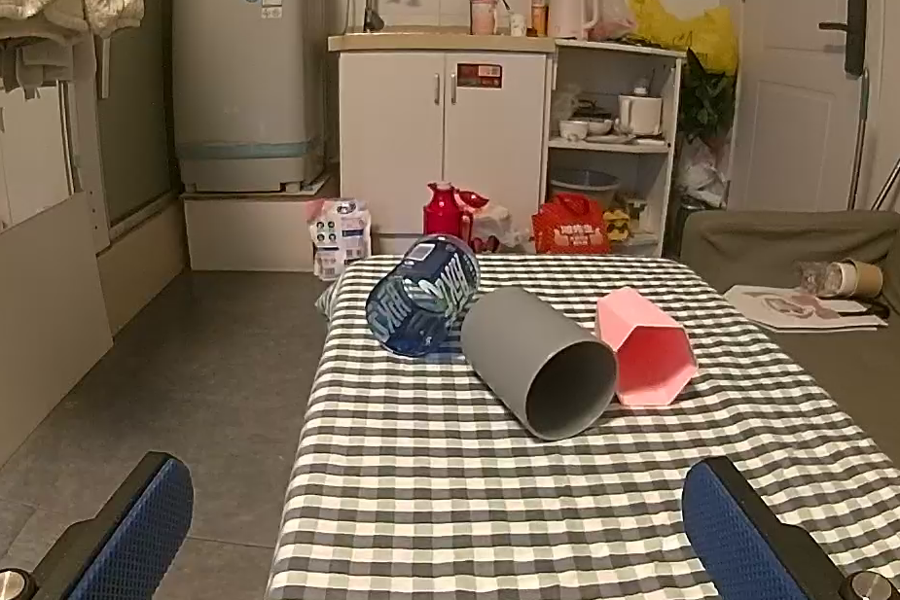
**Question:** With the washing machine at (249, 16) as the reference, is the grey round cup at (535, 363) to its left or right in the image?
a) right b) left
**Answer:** a) right

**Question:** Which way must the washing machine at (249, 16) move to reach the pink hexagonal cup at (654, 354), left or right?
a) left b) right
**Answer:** b) right

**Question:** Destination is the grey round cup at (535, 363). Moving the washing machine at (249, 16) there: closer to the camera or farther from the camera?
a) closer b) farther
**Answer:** a) closer

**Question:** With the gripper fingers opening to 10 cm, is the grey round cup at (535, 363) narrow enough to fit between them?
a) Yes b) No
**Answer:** a) Yes

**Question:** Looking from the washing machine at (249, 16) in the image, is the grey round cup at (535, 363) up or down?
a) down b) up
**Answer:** a) down

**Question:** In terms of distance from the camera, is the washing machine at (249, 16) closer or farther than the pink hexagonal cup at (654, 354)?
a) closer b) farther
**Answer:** b) farther

